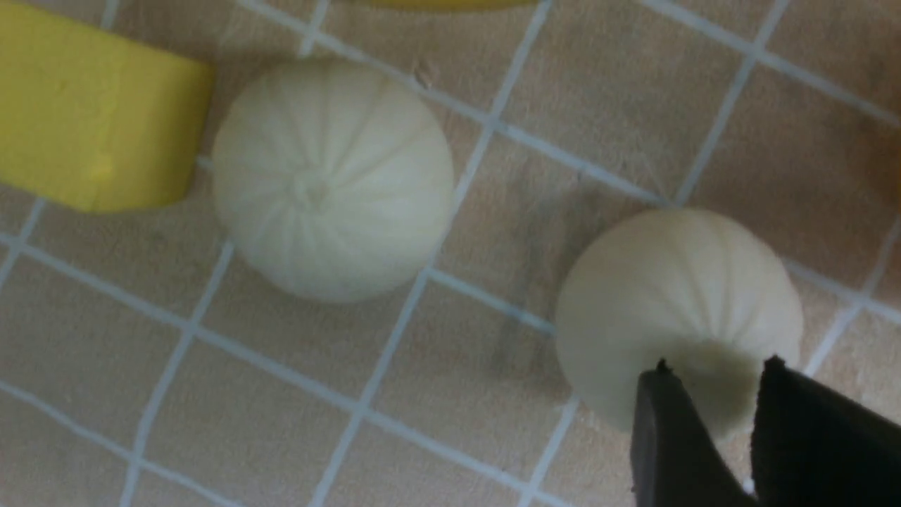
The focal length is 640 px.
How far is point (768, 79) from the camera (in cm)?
14.7
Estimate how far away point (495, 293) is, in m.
0.16
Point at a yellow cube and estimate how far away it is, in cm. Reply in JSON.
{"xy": [92, 120], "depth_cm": 13.6}
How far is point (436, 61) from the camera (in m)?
0.16
